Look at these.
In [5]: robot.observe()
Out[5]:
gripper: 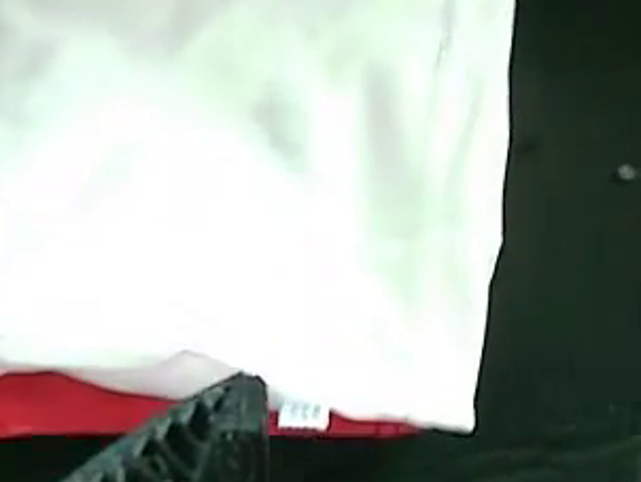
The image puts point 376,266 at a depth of 30.0 cm.
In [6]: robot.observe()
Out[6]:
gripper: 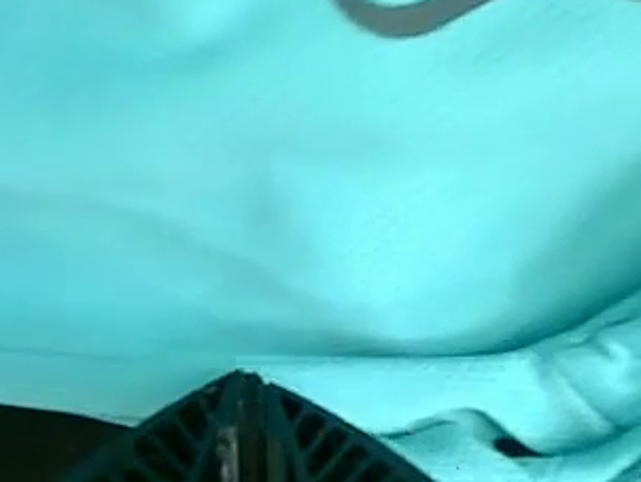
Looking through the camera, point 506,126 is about 13.4 cm away.
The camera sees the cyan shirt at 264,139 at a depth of 13.4 cm.
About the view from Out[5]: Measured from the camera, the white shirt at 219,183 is 29.9 cm away.
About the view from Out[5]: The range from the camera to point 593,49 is 38.2 cm.
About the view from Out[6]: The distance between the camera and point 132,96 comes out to 13.3 cm.
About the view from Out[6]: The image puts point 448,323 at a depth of 14.5 cm.
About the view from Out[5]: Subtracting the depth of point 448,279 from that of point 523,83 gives 7.0 cm.
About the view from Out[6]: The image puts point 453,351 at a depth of 14.7 cm.
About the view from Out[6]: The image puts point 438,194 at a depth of 13.8 cm.
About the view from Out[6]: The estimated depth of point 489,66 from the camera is 13.1 cm.
